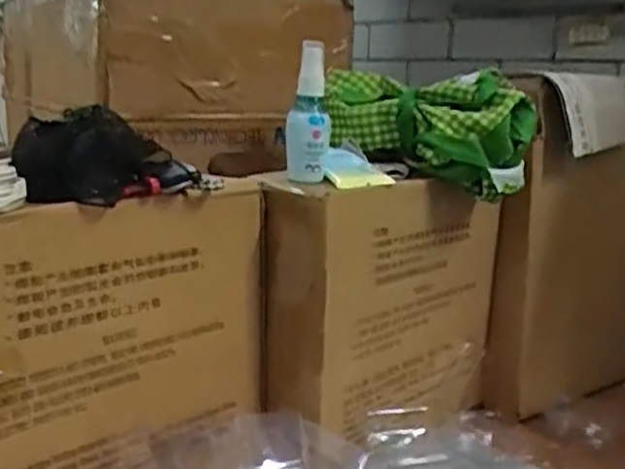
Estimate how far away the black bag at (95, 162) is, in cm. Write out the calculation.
Opposite edges: (26, 199), (194, 167)
Physical size ≈ 12.3 cm
Size in the image = √((194 - 26)² + (199 - 167)²) = 171 px
Focal length ≈ 720 px
Distance = focal length · physical size / size in the image = 720 · 12.3 / 171 = 51.8 cm
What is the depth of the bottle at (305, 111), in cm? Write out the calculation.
Opposite edges: (308, 39), (307, 183)
Physical size ≈ 12.7 cm
Size in the image = √((308 - 307)² + (183 - 39)²) = 144 px
Distance = focal length · physical size / size in the image = 720 · 12.7 / 144 = 63.5 cm
